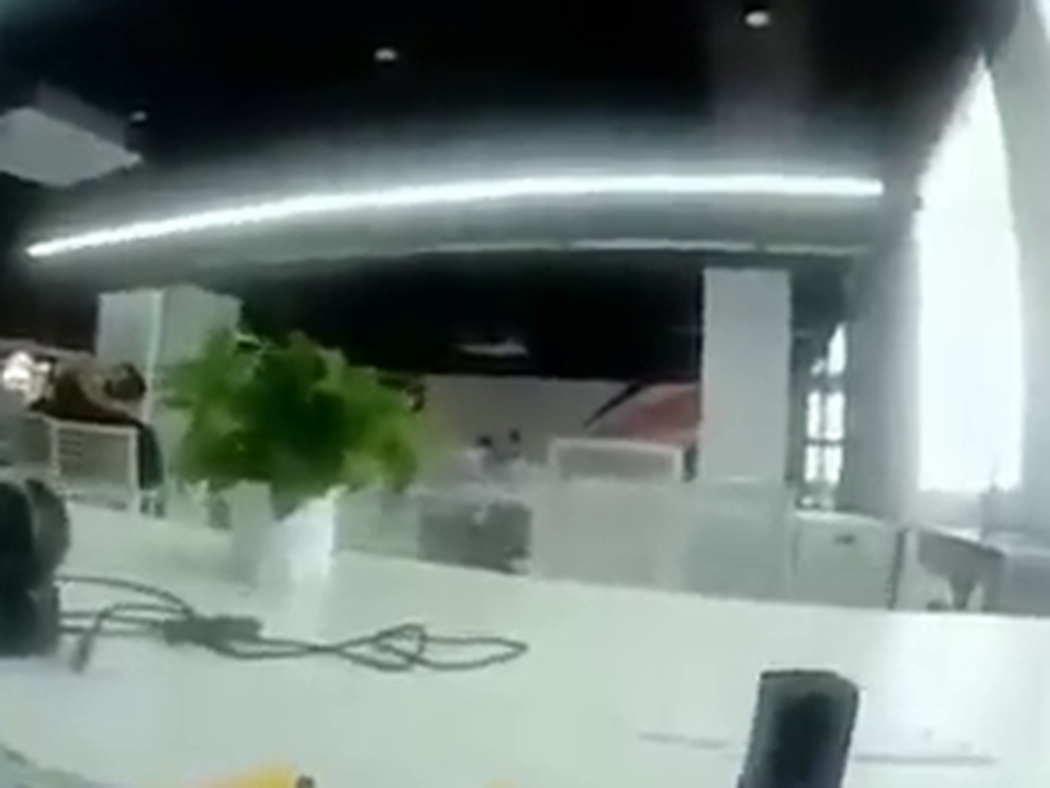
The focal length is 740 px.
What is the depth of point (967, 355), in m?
2.66
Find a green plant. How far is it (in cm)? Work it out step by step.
Pixel: (299, 425)
Edge pixels: (172, 407), (417, 444)
Size in pixels = √((417 - 172)² + (444 - 407)²) = 248 px
True size ≈ 31.5 cm
Distance from the camera = focal length × true size / size in pixels = 740 × 31.5 / 248 = 94.0 cm
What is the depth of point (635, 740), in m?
0.45
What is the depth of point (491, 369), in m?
5.02
